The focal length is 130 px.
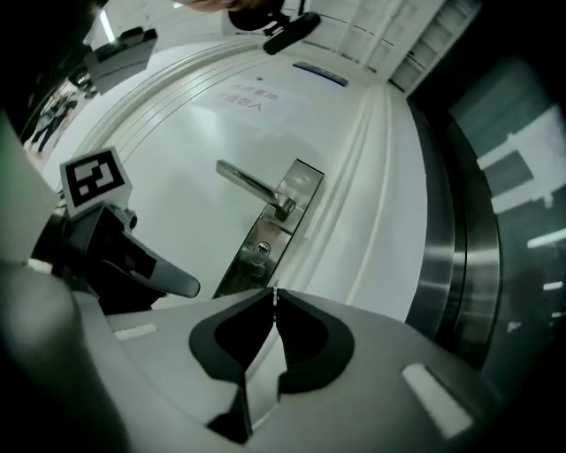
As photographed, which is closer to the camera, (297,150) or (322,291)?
(322,291)

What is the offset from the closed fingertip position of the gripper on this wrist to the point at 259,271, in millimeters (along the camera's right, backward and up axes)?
(-27, -100, -23)

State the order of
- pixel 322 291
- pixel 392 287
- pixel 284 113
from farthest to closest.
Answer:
1. pixel 284 113
2. pixel 392 287
3. pixel 322 291

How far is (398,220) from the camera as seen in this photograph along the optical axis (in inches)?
9.23

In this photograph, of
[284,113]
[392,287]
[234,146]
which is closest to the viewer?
[392,287]

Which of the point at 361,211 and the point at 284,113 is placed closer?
the point at 361,211

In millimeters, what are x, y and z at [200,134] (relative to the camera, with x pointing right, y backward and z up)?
(-196, -261, 217)

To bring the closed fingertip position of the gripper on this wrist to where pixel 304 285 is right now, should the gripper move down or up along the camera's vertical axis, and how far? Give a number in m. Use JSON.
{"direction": "down", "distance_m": 0.040}

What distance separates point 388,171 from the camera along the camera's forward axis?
246 millimetres

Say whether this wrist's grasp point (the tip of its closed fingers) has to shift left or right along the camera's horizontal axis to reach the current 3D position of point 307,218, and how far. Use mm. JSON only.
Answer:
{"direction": "right", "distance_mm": 55}

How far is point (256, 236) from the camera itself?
219mm

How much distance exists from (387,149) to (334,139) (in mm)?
147

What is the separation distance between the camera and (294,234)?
229 mm

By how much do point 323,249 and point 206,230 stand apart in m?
0.202

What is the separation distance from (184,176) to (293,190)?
0.744ft

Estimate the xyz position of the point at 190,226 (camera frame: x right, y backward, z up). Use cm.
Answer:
(-16.4, -21.5, -0.4)

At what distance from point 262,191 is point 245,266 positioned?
122 millimetres

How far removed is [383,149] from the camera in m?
0.268

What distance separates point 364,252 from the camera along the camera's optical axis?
0.633 ft

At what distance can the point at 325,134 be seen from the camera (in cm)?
31.4

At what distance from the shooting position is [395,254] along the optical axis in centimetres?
21.8

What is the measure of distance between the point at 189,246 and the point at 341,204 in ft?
0.930

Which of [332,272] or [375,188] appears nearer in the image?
[332,272]

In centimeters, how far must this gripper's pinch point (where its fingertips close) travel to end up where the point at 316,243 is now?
12.3

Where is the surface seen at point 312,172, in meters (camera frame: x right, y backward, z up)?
(0.068, -0.269, 0.108)

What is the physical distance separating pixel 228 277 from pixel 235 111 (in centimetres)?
41.0

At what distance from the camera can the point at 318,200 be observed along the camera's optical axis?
0.835 ft
